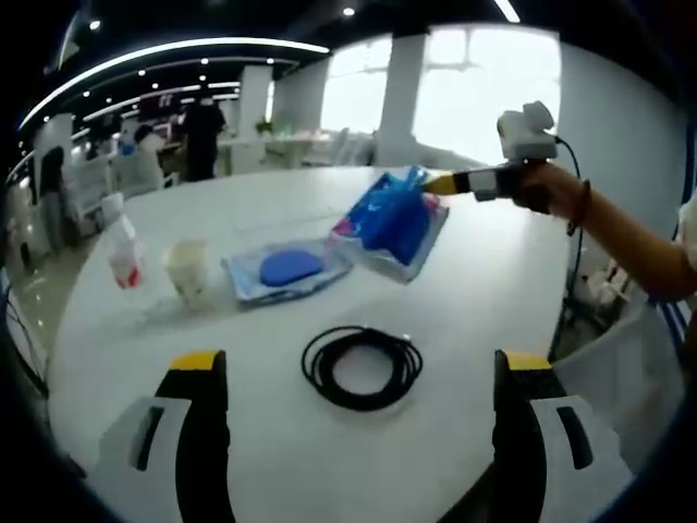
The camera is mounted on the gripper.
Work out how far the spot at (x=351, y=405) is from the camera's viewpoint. around 18.8 cm
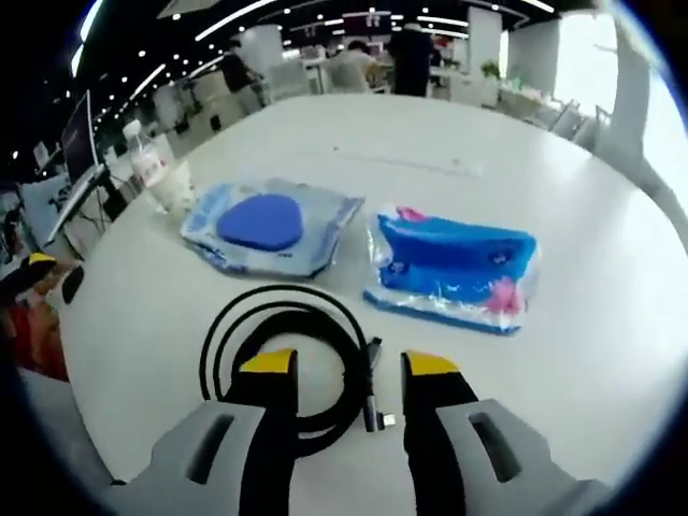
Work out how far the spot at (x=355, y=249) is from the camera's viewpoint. around 20.4 cm
